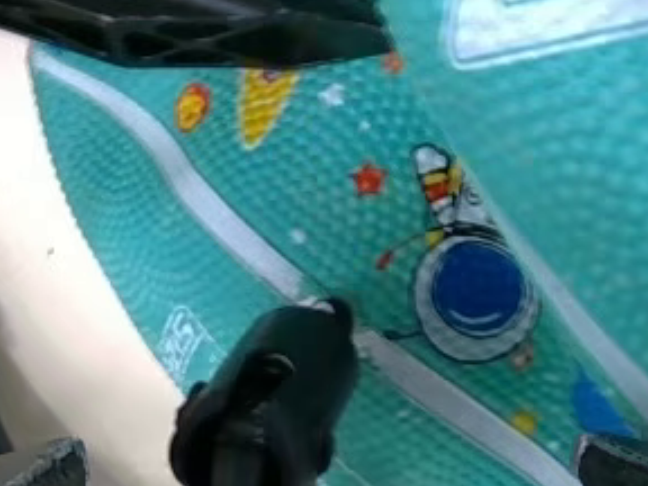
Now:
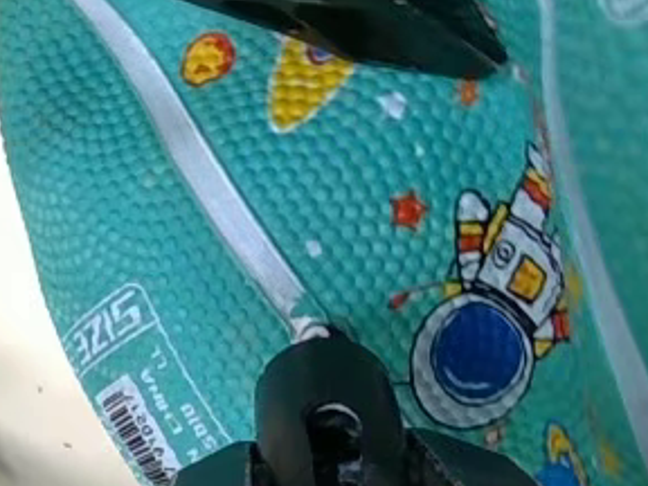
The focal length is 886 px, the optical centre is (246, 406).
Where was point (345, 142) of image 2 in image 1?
[302, 139]
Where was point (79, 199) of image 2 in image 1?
[127, 250]
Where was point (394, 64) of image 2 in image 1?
[326, 60]
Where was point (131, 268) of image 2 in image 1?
[175, 294]
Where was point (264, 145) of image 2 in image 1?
[241, 163]
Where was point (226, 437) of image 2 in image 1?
hidden
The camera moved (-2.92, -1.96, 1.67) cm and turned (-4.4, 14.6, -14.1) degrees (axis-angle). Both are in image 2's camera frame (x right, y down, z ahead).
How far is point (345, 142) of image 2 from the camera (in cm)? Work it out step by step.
In image 1: (302, 139)
Lens distortion: small
Corrected for the turn = (302, 139) rotated by (4.4, -14.6, 14.1) degrees = (150, 55)
Shift in x = 150 − 345 = -195 px
Pixels from centre = 150 − 246 = -96 px
Depth = (focal length × move right − pixels from centre × move ahead) / shift = (886 × (-2.92) − (-96) × 1.67) / (-195) = (-2587.12 − (-160.32)) / (-195) = -2426.8 / (-195) = 12.4 cm
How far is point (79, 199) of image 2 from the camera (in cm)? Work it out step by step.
In image 1: (127, 250)
Lens distortion: small
Corrected for the turn = (127, 250) rotated by (4.4, -14.6, 14.1) degrees = (-63, 111)
Shift in x = -63 − 79 = -142 px
Pixels from centre = -63 − 246 = -309 px
Depth = (focal length × move right − pixels from centre × move ahead) / shift = (886 × (-2.92) − (-309) × 1.67) / (-142) = (-2587.12 − (-516.03)) / (-142) = -2071.09 / (-142) = 14.6 cm
